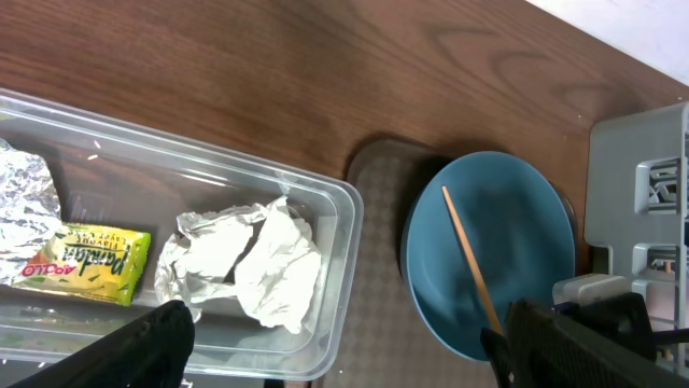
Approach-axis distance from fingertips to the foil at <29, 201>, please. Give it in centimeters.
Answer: About 15.0 cm.
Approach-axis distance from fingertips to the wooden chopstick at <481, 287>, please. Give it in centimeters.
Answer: About 22.0 cm.
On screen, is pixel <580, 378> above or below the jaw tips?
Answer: In the image, pixel <580, 378> is below the jaw tips.
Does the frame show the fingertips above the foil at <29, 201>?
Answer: No.
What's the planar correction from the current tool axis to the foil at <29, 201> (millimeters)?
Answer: In the end effector's frame, pointing the fingers straight at the foil at <29, 201> calls for a shift of 228 mm left and 41 mm down.
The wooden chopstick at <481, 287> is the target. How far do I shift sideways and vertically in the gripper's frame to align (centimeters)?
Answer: The gripper should go 14.3 cm right and 18.0 cm down.
